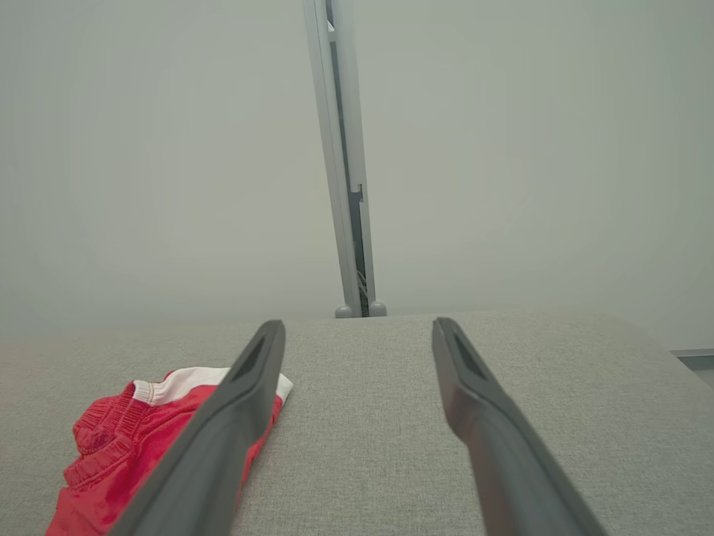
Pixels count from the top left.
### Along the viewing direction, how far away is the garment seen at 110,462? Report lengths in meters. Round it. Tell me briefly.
From where the picture was taken, the garment seen at 110,462 is about 0.25 meters away.

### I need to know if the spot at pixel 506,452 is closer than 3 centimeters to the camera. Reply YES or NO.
NO

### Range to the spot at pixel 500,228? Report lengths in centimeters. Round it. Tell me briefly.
The spot at pixel 500,228 has a depth from the camera of 73 centimeters.

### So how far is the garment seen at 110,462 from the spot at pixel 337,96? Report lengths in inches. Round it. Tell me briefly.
distance from the garment seen at 110,462 to the spot at pixel 337,96 is roughly 26 inches

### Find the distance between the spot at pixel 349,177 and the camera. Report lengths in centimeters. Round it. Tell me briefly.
The z-distance from the camera to the spot at pixel 349,177 is 74 centimeters.

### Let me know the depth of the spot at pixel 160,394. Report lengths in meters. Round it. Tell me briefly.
Relative to the camera, the spot at pixel 160,394 sits at a depth of 0.33 meters.

